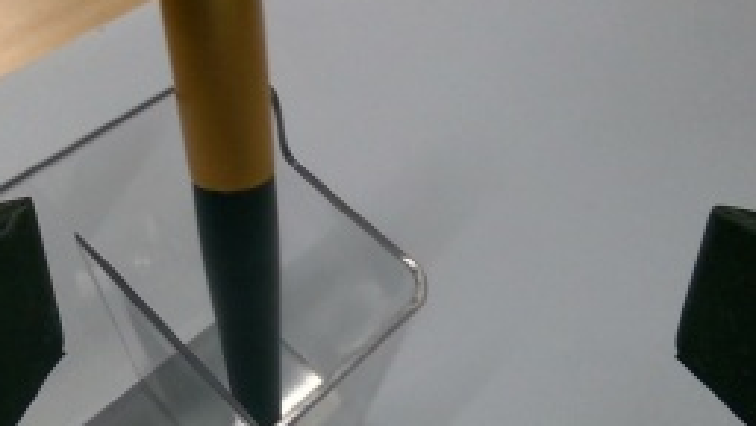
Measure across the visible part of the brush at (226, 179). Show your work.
Actual size ≈ 1.6 cm
Edges: (191, 184), (275, 173)
Size in the image = √((275 − 191)² + (184 − 173)²) = 85 px
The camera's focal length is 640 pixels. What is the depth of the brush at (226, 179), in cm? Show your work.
Depth = focal length × actual size / size in the image = 640 × 1.6 / 85 = 12.0 cm
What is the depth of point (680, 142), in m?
0.272
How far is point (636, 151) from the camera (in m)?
0.267
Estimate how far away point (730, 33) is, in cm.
31.0
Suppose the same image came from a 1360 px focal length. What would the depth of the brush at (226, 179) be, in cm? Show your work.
Depth = focal length × actual size / size in the image = 1360 × 1.6 / 85 = 25.6 cm
